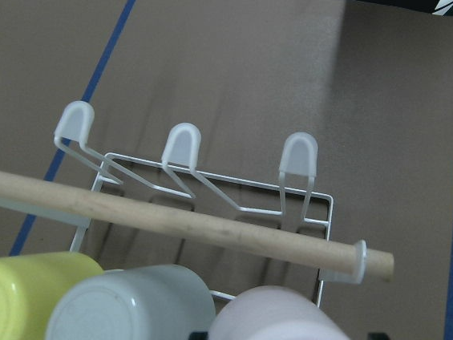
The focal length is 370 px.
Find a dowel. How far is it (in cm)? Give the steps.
Pixel: (264, 241)
Edge pixels: (172, 236), (178, 209)
Span in the image = √((178 − 172)² + (236 − 209)²) = 28 px
True span ≈ 1.3 cm
Depth = focal length × true span / span in the image = 370 × 1.3 / 28 = 17.2 cm
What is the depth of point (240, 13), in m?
0.436
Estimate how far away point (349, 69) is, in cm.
40.4
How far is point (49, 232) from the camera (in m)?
0.357
